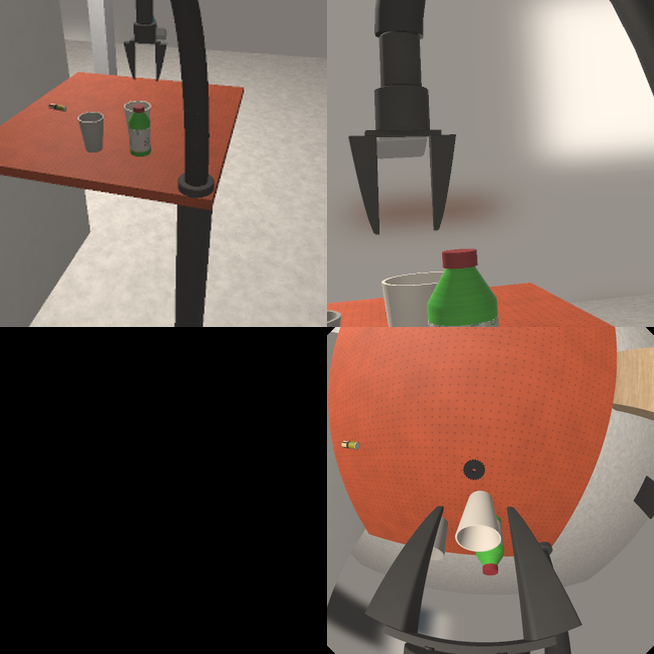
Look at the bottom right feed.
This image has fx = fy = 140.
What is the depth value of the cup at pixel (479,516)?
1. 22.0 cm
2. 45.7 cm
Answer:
1. 22.0 cm
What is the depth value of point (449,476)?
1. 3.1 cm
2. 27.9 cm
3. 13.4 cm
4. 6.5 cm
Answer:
2. 27.9 cm
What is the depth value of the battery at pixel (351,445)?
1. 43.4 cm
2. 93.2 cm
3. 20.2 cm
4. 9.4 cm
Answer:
3. 20.2 cm
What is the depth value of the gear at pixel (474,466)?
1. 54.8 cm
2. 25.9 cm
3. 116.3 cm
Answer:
2. 25.9 cm
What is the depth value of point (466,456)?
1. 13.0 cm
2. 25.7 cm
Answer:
2. 25.7 cm
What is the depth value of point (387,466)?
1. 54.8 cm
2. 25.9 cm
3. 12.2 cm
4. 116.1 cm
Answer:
2. 25.9 cm
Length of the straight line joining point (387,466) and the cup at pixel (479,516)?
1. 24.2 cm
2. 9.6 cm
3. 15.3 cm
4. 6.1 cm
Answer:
1. 24.2 cm
